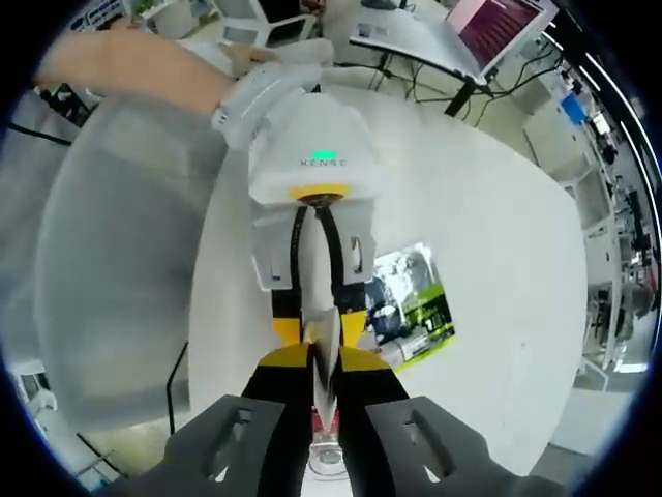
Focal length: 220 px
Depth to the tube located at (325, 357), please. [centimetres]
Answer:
roughly 10.0 cm
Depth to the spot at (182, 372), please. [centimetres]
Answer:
roughly 22.6 cm
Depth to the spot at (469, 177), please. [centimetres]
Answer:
roughly 33.4 cm
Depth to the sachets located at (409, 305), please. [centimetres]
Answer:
roughly 26.9 cm
